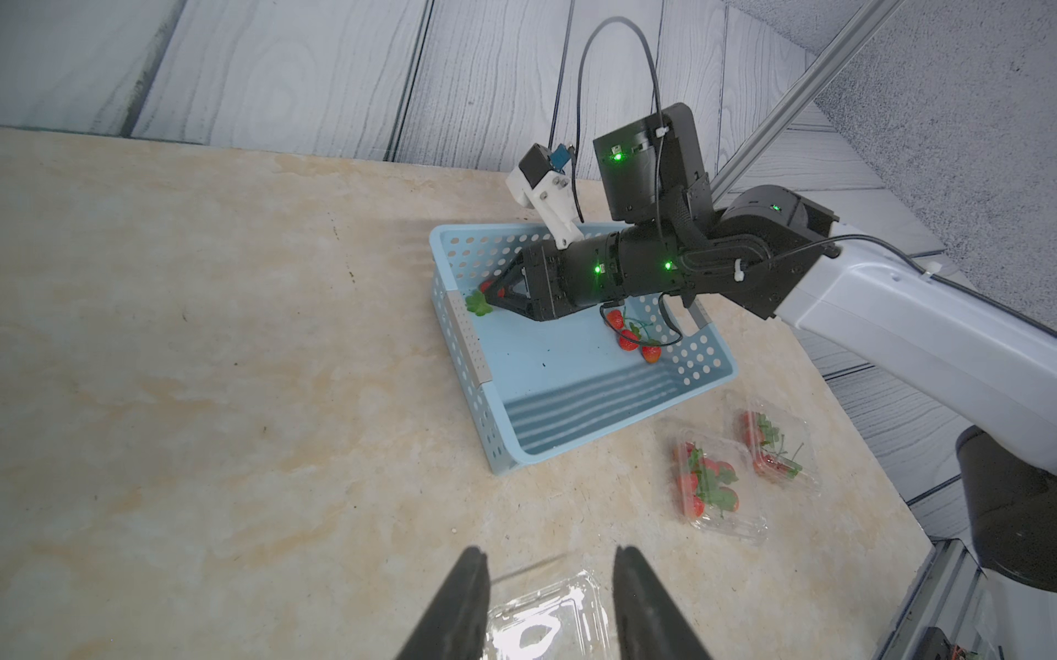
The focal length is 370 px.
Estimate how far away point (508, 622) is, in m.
0.282
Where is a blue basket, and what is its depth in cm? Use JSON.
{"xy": [555, 388], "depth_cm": 39.1}
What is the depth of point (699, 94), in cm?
60.3
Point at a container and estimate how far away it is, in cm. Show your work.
Location: (721, 505)
Opposite edges: (707, 530), (732, 441)
Size in the image = sqrt((732 - 707)^2 + (530 - 441)^2) = 92 px
Actual size ≈ 10.2 cm
Distance = focal length * actual size / size in the image = 370 * 10.2 / 92 = 41.0 cm
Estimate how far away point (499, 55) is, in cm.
42.0
